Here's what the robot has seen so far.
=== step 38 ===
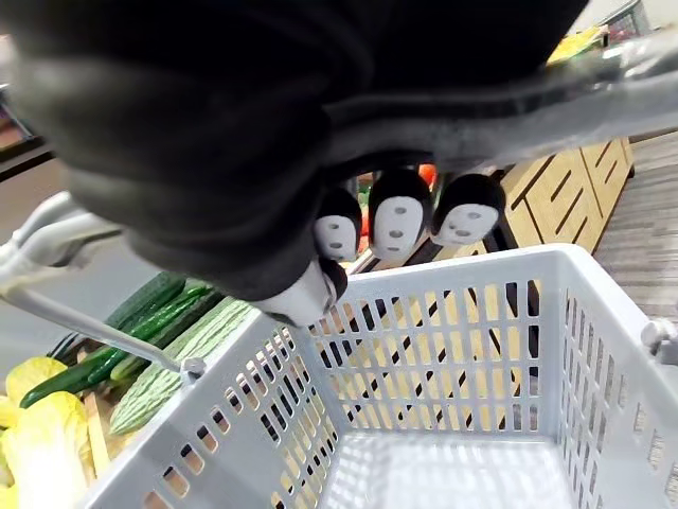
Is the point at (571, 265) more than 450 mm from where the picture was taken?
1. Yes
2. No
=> 2
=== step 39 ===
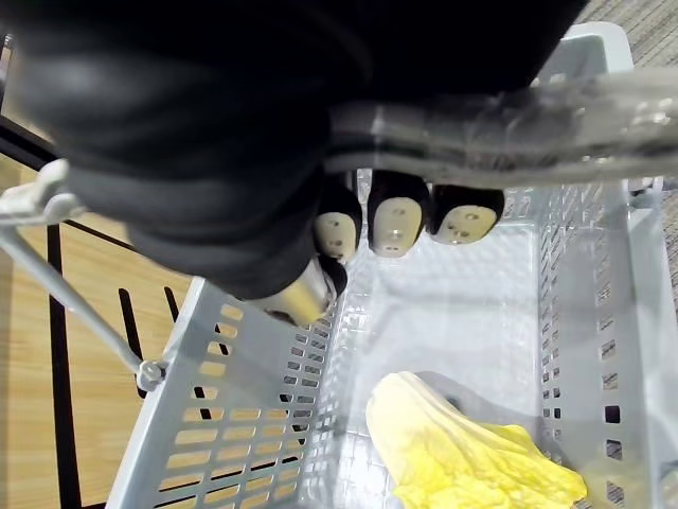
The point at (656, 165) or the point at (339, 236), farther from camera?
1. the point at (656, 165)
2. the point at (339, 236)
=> 2
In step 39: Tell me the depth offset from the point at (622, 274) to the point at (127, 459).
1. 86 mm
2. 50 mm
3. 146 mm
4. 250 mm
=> 2
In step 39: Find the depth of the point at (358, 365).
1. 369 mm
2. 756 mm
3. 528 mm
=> 1
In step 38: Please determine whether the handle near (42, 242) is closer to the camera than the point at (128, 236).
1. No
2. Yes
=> 1
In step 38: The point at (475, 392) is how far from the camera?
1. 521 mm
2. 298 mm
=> 2
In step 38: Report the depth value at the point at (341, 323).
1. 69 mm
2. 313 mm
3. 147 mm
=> 2
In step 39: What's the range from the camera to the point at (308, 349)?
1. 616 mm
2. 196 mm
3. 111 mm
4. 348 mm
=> 4
